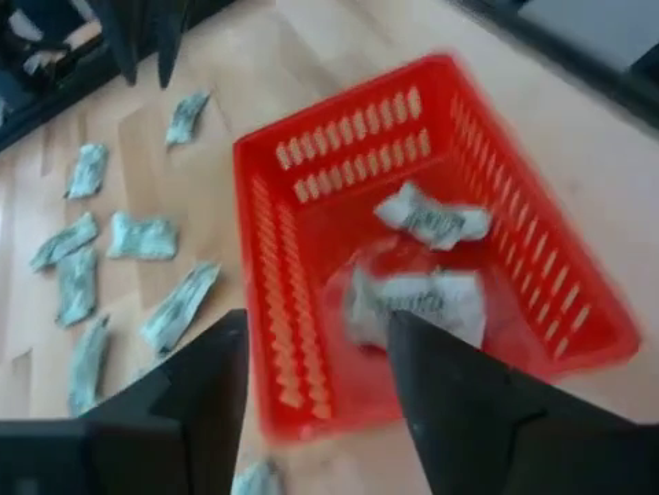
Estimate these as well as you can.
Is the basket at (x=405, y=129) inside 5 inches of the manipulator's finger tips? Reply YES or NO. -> NO
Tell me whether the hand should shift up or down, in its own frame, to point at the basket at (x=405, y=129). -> up
